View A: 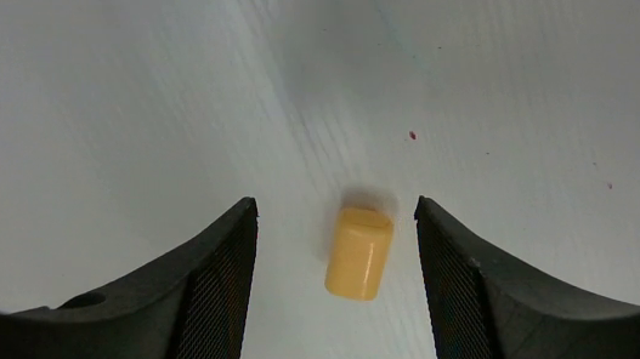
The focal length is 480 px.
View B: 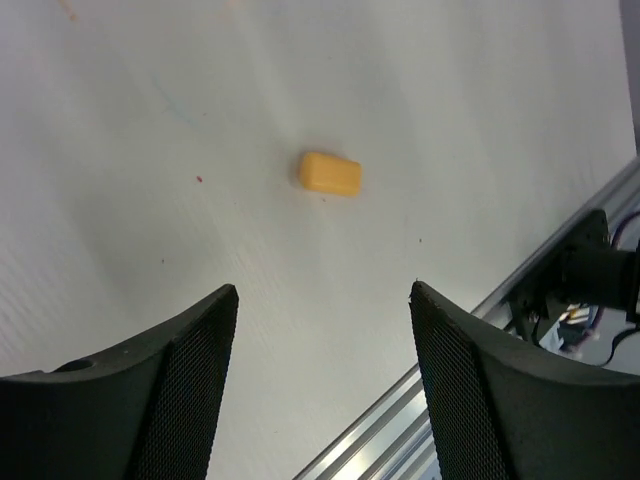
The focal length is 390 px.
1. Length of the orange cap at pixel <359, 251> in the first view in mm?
Maybe 43 mm.
